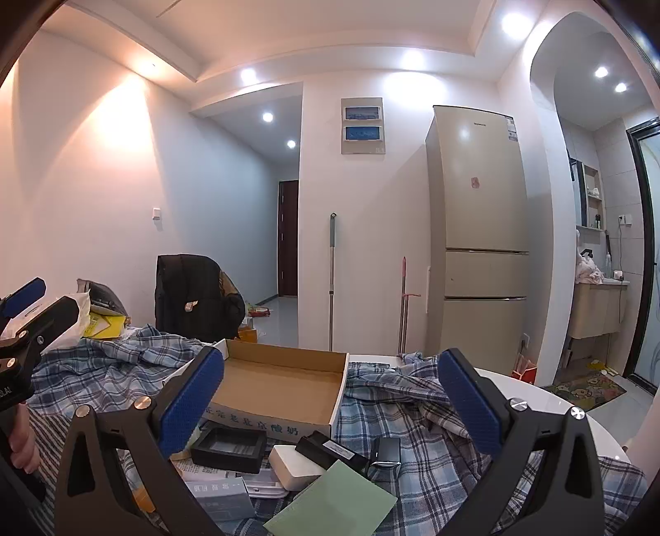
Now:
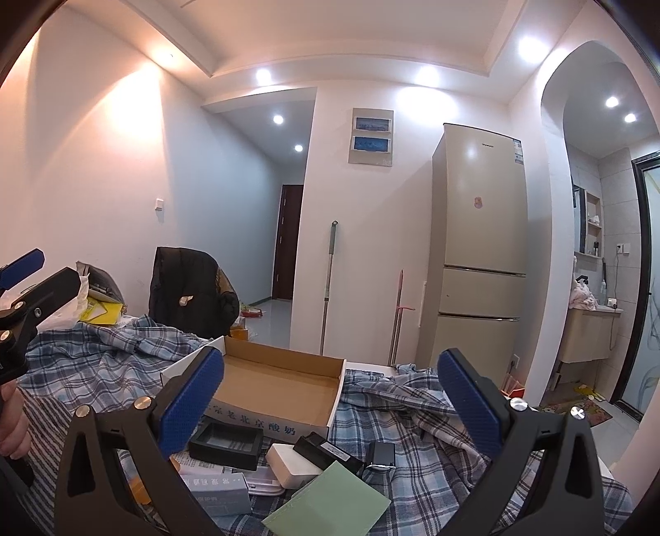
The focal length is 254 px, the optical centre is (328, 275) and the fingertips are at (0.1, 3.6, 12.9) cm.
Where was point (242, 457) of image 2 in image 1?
[244, 461]
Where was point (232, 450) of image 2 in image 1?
[235, 454]
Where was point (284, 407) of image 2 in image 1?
[286, 407]
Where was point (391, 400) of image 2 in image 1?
[396, 392]
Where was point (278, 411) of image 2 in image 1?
[281, 411]
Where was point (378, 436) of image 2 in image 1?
[384, 430]
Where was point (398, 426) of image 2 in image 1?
[405, 419]
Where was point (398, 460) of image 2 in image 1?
[405, 455]
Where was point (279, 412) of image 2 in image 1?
[281, 412]
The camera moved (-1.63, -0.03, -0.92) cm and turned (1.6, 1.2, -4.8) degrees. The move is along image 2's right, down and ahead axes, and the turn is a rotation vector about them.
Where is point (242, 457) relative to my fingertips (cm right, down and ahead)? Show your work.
Same point in image 1: (244, 461)
Lens distortion: too large to triangulate
Depth by eye ≈ 18.3 cm
Right of the camera ≈ -8.1 cm
Down from the camera ≈ 17.1 cm
Offset = (right, down, depth) - fingertips = (-8.1, 17.1, 18.3) - (0.1, 3.6, 12.9) = (-8.2, 13.5, 5.4) cm
Between the fingers? no
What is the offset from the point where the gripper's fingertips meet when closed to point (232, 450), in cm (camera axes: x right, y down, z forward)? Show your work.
Same point in image 1: (235, 454)
Lens distortion: too large to triangulate
Depth by eye ≈ 18.6 cm
Right of the camera ≈ -9.1 cm
Down from the camera ≈ 16.6 cm
Offset = (right, down, depth) - fingertips = (-9.1, 16.6, 18.6) - (0.1, 3.6, 12.9) = (-9.2, 13.0, 5.7) cm
Between the fingers? no
